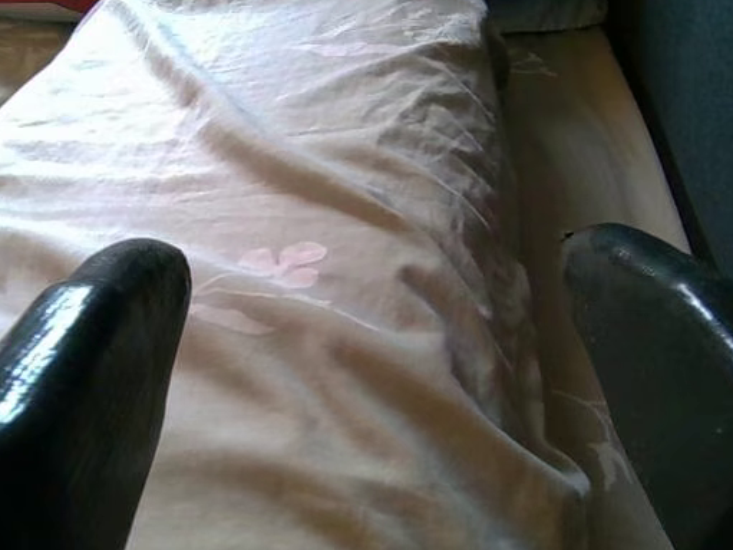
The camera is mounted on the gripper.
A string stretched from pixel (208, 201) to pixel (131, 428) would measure 21.6 cm.
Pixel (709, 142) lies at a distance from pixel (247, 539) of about 37.5 cm.
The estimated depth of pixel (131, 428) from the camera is 7.5 cm.
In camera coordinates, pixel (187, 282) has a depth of 10.2 cm.
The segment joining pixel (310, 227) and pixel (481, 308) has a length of 8.1 cm.
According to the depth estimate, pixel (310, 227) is 25.5 cm from the camera.
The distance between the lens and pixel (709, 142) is 37.7 cm.
